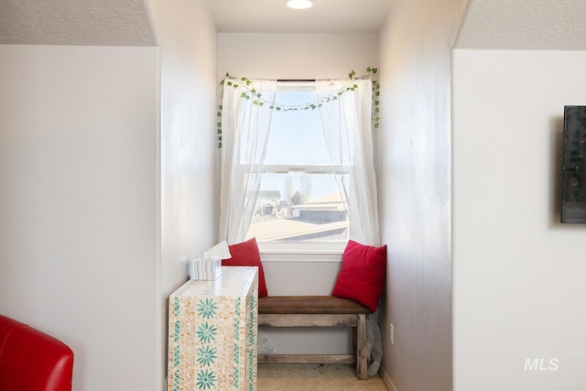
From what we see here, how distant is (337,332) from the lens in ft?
12.6

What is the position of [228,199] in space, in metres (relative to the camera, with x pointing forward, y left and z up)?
(3.79, 0.50, -0.03)

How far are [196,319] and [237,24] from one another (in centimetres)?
238

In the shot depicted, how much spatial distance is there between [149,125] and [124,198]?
0.32 m

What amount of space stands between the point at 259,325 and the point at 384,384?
968 mm

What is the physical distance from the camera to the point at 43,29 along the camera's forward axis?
1950mm

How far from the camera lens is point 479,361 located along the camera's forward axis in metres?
1.99

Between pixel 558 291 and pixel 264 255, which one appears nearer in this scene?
pixel 558 291

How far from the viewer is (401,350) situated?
3.05 metres

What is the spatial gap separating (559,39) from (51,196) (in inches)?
84.6

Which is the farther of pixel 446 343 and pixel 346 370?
pixel 346 370

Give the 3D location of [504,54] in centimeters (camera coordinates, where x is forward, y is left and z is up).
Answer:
(199, -86, 57)

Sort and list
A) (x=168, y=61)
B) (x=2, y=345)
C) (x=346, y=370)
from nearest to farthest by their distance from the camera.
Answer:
1. (x=2, y=345)
2. (x=168, y=61)
3. (x=346, y=370)

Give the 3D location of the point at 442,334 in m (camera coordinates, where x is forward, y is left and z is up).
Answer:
(2.15, -0.66, -0.61)

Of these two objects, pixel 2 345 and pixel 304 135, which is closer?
pixel 2 345

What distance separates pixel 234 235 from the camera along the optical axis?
3.77 m

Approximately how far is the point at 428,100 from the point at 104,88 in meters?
1.49

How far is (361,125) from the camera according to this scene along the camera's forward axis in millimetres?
3799

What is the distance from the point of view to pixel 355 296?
141 inches

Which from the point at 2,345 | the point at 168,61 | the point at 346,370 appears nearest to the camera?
the point at 2,345

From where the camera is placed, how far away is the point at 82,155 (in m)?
2.07

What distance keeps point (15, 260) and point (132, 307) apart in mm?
524

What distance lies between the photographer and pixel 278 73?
12.7 feet
